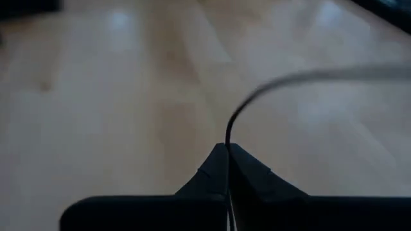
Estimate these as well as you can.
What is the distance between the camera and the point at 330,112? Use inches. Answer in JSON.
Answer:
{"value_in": 7.4}
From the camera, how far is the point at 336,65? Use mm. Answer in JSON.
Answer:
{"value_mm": 241}
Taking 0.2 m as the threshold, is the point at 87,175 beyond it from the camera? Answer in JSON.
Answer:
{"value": false}
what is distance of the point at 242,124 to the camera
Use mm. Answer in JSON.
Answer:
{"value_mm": 171}
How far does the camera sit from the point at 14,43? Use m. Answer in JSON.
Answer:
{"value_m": 0.220}
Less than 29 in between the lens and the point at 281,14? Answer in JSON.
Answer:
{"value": true}
